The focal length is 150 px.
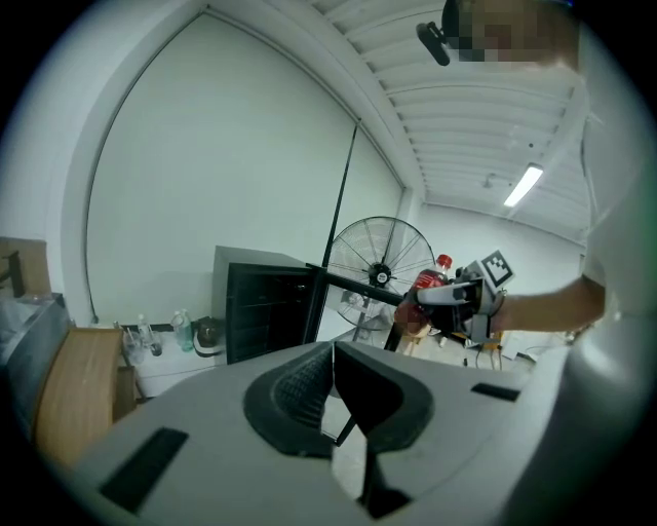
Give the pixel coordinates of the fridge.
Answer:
(265, 308)

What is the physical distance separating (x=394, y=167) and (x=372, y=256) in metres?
2.03

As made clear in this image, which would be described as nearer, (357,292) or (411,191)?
(357,292)

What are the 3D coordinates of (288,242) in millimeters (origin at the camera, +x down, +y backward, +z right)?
(-159, -1222, -332)

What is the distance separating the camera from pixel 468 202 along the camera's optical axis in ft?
8.48

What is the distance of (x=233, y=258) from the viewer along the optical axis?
49.0 cm

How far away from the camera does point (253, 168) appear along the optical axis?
2.804 ft

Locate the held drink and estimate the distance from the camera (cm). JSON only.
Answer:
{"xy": [432, 278], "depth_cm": 24.1}

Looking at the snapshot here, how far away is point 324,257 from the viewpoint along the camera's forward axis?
1.56m

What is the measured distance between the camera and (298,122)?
0.95 metres

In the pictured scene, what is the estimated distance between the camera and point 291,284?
704 millimetres

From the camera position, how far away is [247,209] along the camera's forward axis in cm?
91.5

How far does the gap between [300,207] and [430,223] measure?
3.28m

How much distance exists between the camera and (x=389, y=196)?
2.36 meters

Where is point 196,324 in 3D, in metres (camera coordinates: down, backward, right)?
(0.394, -0.771, -0.853)

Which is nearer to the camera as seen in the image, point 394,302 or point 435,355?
point 394,302

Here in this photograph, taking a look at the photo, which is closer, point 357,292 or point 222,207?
point 357,292

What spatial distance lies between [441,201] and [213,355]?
4.38 metres

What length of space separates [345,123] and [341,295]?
169.7 cm
